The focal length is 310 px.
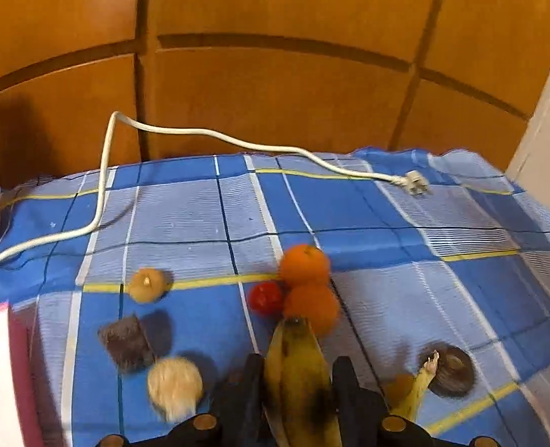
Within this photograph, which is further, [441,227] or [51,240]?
[441,227]

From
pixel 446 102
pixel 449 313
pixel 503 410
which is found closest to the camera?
pixel 503 410

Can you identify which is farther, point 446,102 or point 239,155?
point 446,102

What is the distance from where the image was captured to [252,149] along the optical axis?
0.378 meters

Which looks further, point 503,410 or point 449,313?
point 449,313

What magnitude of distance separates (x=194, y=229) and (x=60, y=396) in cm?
18.5

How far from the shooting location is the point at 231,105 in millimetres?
390

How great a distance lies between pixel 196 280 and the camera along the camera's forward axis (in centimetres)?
23.6

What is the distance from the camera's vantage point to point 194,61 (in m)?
0.340

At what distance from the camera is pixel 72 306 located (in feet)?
0.626

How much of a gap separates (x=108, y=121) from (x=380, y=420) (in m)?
0.418

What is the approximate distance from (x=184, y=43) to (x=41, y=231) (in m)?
0.266

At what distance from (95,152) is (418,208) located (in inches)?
17.06

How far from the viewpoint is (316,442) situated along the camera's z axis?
0.277ft

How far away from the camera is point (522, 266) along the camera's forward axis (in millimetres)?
312

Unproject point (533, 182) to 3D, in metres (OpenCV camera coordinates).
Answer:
(0.601, -0.133, 0.541)

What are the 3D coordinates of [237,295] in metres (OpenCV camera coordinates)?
(-0.029, 0.054, 0.230)

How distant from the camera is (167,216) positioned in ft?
0.963

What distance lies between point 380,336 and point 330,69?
13.67 inches

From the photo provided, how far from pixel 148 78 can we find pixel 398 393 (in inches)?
16.17

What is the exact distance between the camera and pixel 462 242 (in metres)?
0.326

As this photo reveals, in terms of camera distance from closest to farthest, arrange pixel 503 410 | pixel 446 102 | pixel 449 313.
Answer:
pixel 503 410 → pixel 449 313 → pixel 446 102

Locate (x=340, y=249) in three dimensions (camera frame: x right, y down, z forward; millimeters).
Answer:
(61, 24, 284)
